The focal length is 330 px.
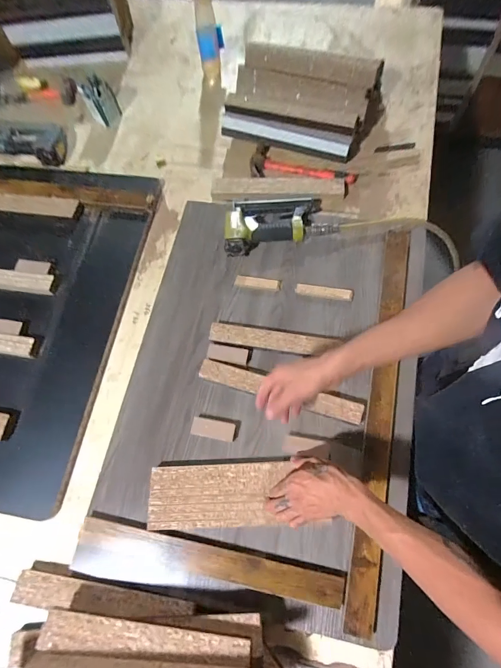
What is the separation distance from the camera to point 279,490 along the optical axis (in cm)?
47.9

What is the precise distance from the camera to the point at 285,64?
0.842 metres

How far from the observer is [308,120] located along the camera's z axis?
84.4 cm

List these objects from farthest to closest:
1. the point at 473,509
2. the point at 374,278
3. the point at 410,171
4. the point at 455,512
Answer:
the point at 410,171 → the point at 374,278 → the point at 455,512 → the point at 473,509

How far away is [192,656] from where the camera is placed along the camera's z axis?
40.1cm

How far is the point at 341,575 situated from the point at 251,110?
99.8 cm

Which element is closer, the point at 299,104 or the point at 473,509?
the point at 473,509

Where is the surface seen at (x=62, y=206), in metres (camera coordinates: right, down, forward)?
(-0.442, -0.294, 0.845)

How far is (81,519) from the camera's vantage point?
0.576 metres

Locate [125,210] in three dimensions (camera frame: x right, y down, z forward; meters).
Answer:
(-0.296, -0.285, 0.842)

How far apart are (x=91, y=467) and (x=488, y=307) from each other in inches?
27.51

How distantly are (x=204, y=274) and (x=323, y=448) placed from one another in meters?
0.449

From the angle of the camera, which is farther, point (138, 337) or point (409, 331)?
point (138, 337)

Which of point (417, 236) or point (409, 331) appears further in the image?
point (417, 236)

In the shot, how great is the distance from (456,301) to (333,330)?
29.1 centimetres

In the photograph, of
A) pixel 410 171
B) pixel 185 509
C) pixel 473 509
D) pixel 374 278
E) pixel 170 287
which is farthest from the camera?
pixel 410 171

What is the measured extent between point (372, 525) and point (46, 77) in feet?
4.688

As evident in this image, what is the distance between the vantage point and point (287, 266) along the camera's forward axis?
0.730m

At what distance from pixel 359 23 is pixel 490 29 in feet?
3.482

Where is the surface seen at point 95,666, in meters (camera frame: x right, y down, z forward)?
(-0.210, 0.451, 0.399)

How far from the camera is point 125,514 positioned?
0.574 m

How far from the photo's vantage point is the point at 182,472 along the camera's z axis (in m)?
0.552

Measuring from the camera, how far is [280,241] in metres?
0.751
